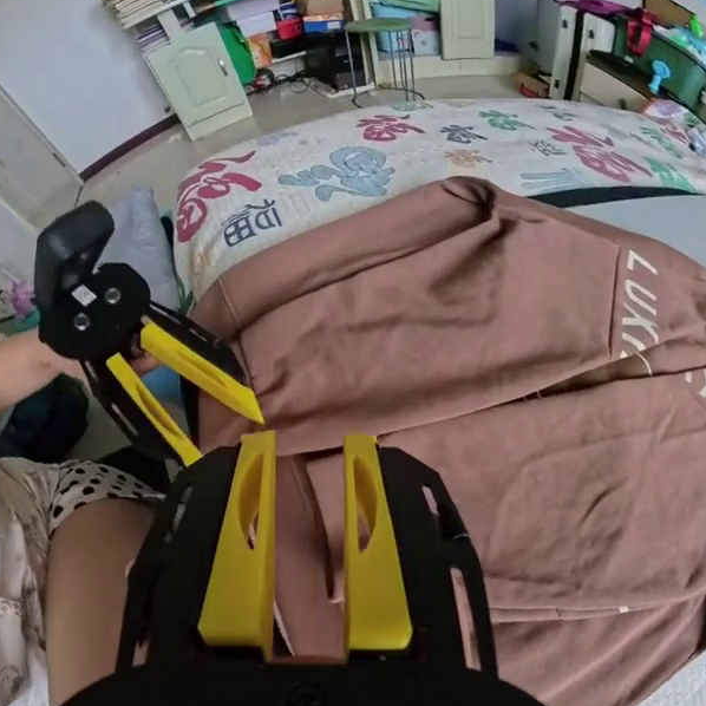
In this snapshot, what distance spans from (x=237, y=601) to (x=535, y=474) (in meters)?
0.285

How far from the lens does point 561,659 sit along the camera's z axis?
0.175m

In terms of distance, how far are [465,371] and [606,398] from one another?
14.8 cm

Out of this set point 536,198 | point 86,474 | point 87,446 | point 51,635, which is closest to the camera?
point 51,635

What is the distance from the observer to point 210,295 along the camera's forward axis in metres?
0.401

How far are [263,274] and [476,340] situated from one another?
25.3cm

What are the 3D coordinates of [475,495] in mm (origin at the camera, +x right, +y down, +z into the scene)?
(108, 115, 258)

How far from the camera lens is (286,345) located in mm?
346

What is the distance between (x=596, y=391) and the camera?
0.285m

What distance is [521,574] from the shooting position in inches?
8.63

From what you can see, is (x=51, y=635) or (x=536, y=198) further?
(x=536, y=198)

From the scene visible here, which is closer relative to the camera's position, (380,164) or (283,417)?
(283,417)

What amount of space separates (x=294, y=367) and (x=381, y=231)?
21.3 centimetres

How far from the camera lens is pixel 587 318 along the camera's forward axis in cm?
33.4

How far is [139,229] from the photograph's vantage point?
63.2 cm

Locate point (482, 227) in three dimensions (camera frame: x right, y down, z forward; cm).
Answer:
(15.8, -16.0, 39.6)

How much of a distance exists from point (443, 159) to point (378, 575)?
2.052ft

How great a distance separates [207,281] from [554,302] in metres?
0.455

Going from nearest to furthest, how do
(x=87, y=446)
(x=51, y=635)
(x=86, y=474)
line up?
(x=51, y=635), (x=86, y=474), (x=87, y=446)

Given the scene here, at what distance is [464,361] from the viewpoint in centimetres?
32.1

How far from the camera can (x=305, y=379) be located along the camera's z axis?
32.6cm

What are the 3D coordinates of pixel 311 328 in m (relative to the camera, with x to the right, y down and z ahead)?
(-0.043, -0.026, 0.353)

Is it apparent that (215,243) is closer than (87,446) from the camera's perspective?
Yes
